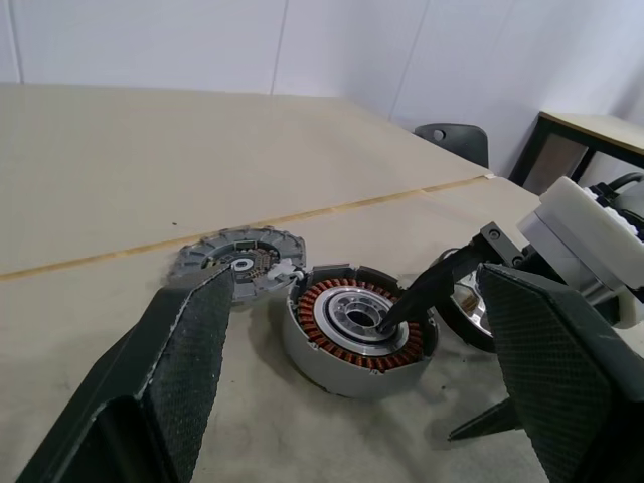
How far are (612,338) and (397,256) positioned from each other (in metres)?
0.27

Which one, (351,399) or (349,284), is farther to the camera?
(349,284)

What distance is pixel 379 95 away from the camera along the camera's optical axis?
0.88 meters

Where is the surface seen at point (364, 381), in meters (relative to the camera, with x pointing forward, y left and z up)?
(0.192, -0.020, -0.067)

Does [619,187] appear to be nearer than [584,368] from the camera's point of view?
No

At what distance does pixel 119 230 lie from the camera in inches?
10.48

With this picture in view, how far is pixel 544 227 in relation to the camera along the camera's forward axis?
164 millimetres

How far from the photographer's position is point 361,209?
1.280 ft

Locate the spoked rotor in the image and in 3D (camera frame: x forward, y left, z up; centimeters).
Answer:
[464, 303], at (25.6, -9.1, -3.9)

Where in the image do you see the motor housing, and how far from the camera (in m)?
[352, 327], 0.212 m

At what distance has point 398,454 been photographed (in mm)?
180

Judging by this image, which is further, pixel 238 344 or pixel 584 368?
pixel 238 344

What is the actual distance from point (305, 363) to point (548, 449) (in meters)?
0.14

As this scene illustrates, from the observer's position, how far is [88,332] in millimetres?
194

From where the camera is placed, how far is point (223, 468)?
0.16 metres

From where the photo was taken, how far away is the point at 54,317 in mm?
197

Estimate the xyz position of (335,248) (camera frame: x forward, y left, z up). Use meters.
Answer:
(0.316, -0.009, -0.003)

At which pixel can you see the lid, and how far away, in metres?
[242, 264], 0.258 metres

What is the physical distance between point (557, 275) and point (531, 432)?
4.12 inches

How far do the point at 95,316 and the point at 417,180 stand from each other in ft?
1.34
